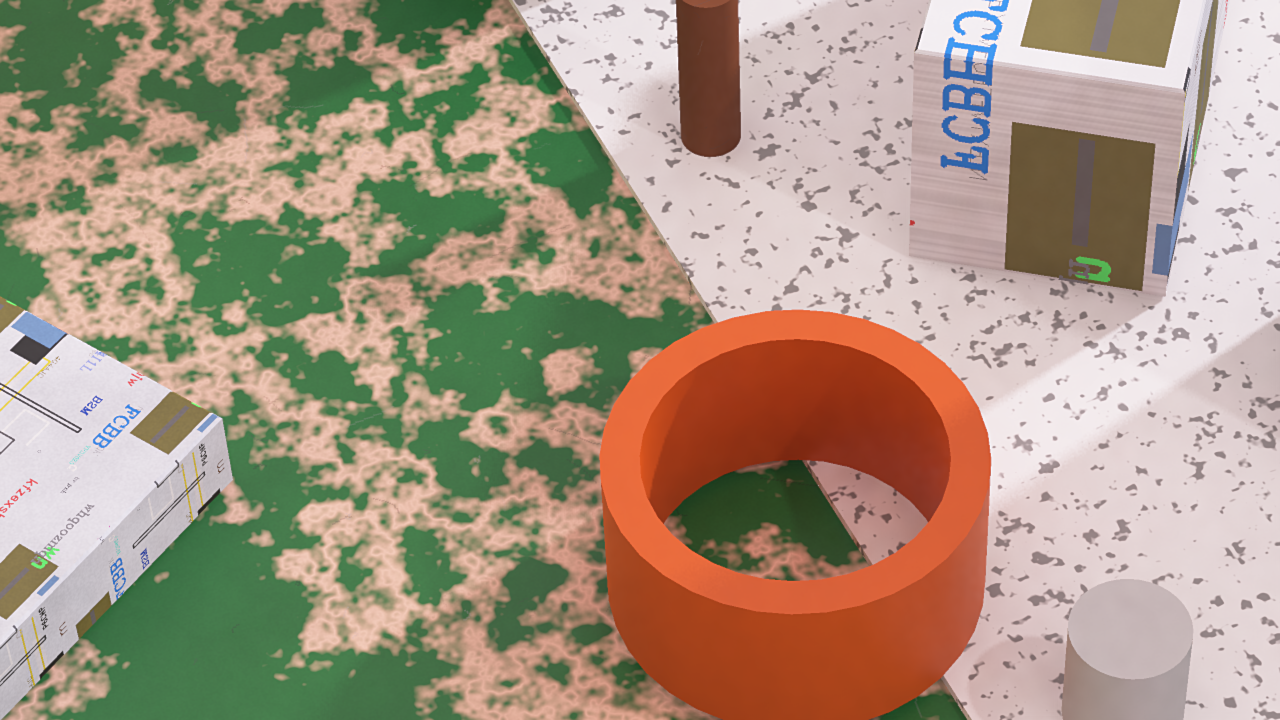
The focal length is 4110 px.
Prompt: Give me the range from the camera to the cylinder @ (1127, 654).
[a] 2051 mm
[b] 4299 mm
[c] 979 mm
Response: c

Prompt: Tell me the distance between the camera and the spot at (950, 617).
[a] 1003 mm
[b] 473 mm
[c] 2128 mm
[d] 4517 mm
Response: a

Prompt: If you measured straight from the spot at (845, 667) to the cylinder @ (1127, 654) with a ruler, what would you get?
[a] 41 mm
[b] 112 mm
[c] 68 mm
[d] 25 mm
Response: c

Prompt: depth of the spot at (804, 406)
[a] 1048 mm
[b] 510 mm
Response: a

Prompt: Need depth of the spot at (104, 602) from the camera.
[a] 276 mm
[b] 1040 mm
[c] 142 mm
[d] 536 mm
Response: b

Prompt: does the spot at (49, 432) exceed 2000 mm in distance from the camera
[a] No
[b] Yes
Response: a

